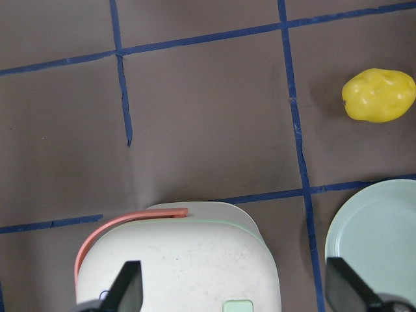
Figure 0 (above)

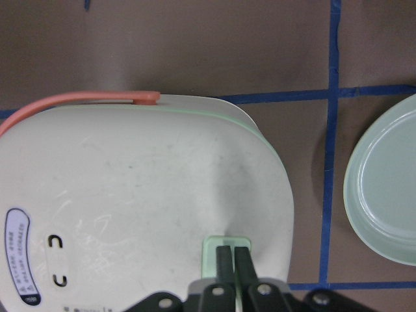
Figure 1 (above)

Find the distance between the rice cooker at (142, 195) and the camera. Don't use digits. Six inches.
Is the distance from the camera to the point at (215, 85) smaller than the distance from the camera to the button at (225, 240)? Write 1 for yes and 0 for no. 0
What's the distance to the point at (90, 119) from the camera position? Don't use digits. Six inches.
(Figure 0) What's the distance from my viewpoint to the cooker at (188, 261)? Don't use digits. Ten inches.
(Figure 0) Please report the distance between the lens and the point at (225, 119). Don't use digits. Seventeen inches.
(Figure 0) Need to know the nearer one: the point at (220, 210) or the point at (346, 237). The point at (220, 210).
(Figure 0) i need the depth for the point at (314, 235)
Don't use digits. Seventeen inches.
